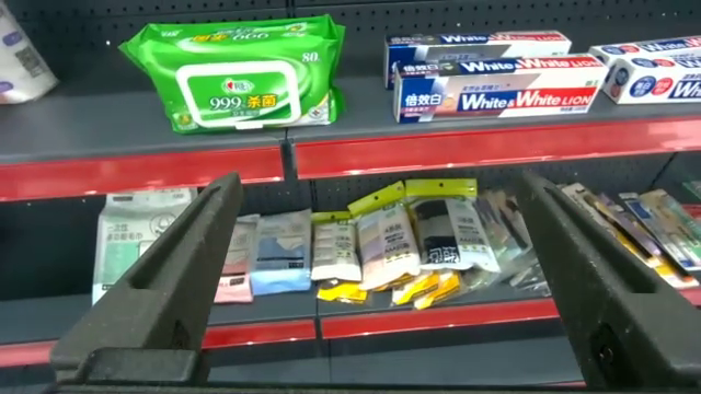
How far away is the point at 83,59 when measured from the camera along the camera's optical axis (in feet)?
1.855

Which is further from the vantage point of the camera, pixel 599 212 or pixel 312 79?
pixel 599 212

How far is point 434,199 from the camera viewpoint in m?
0.770

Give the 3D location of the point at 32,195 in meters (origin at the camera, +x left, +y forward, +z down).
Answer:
(0.362, 0.405, -0.009)

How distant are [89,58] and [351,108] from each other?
45.7 centimetres

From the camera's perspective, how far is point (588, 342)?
0.085 metres

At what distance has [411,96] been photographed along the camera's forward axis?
1.274 feet

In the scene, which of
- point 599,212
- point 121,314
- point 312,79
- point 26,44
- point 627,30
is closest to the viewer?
point 121,314

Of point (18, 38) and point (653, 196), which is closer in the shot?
point (18, 38)

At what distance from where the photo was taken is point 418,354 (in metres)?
0.937

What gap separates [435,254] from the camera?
66.0 centimetres

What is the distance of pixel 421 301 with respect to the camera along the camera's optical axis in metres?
0.677

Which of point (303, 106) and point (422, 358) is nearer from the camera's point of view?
point (303, 106)

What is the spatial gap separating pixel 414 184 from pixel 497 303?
291 mm

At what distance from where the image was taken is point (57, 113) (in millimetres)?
455

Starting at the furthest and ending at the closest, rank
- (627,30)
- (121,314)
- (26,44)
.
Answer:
(627,30) → (26,44) → (121,314)

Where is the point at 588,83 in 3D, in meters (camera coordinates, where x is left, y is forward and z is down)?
(-0.268, 0.397, -0.134)

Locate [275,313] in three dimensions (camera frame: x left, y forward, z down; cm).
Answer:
(14.4, 69.7, 21.7)

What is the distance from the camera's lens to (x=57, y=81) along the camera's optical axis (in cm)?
50.2

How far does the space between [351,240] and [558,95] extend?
0.476 m

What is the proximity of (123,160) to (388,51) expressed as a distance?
0.335 meters

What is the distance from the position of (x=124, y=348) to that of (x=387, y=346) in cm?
94.9
